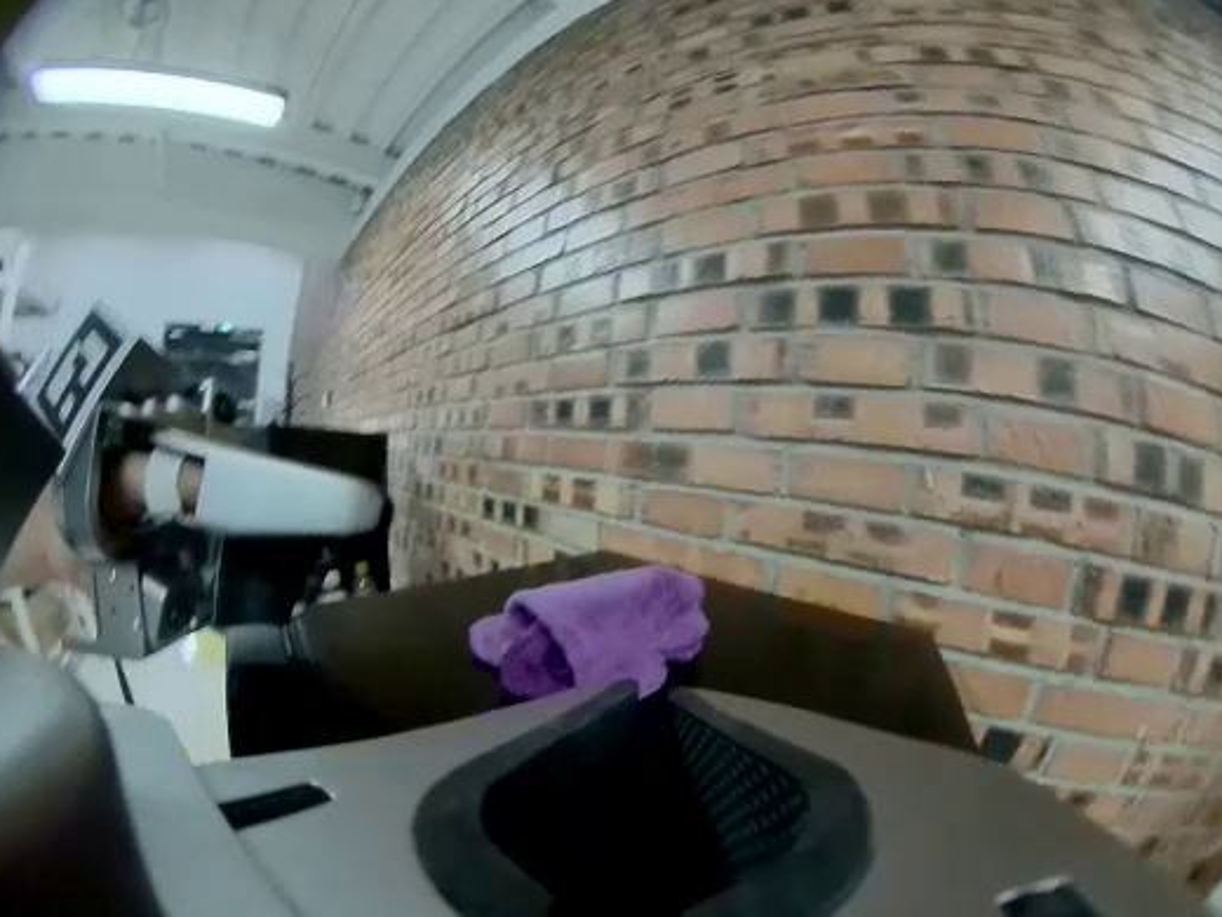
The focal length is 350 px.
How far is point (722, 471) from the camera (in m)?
0.399
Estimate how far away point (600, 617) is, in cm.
16.7
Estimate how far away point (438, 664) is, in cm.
17.5
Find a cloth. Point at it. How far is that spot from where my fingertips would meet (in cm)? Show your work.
Where the fingertips would meet: at (622, 677), depth ≈ 10.7 cm
Cloth: at (595, 619), depth ≈ 16.5 cm
Forward = object depth − fingertip depth = 16.5 − 10.7 = 5.8 cm
Right of the fingertips ≈ -1.7 cm
Down from the fingertips ≈ -0.1 cm
Distance = √(forward² + right² + down²) = √(5.8² + (-1.7)² + (-0.1)²) = 6.0 cm
